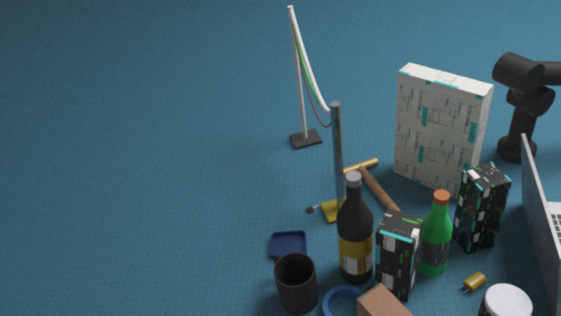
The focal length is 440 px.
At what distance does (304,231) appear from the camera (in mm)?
1122

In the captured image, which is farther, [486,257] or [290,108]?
[290,108]

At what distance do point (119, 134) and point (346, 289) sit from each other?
104.4 cm

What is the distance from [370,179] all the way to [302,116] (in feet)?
0.987

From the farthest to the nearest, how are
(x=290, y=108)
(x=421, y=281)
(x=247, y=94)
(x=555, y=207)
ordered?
(x=247, y=94) > (x=290, y=108) > (x=555, y=207) > (x=421, y=281)

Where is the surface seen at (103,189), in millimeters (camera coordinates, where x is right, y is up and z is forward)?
(-556, -97, 1385)

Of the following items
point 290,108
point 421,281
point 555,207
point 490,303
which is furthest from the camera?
point 290,108

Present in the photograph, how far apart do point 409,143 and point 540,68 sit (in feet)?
1.125

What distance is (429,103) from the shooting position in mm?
1056

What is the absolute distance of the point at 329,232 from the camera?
113.3 cm

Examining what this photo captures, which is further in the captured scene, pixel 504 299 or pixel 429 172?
pixel 429 172

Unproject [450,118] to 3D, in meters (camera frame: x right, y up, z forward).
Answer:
(0.400, 0.092, 1.038)

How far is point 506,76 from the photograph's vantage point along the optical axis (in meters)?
1.047

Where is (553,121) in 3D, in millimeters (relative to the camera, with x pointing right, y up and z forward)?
(838, 111, 1354)

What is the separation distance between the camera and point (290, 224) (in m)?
1.170

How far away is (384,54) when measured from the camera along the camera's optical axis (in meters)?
1.819

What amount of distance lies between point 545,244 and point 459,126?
31.3cm

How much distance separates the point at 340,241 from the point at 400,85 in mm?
421

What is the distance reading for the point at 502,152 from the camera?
1.240 meters

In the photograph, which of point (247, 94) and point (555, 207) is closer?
point (555, 207)

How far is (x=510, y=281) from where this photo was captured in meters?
0.961

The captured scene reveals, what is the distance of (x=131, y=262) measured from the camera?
114.1cm

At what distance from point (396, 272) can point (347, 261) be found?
0.350 feet
